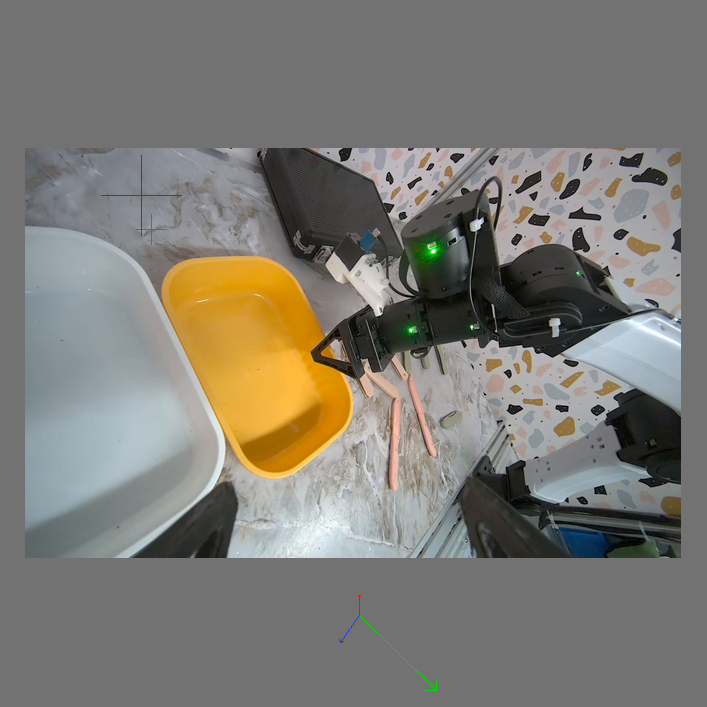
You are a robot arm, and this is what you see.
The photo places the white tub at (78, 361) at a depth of 0.218 meters.
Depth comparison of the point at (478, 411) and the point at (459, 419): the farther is the point at (478, 411).
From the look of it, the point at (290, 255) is 0.421 meters from the camera.
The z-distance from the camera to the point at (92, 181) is 0.267 meters.
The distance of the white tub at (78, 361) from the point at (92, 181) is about 0.205 meters.
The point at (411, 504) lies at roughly 0.420 meters from the camera.
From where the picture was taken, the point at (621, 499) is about 0.631 meters away.
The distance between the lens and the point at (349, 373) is 0.276 meters.
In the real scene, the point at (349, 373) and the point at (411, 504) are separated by 0.295 meters, point to point.
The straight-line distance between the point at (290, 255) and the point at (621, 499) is 1.031 meters.
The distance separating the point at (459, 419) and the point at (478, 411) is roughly 0.143 meters.
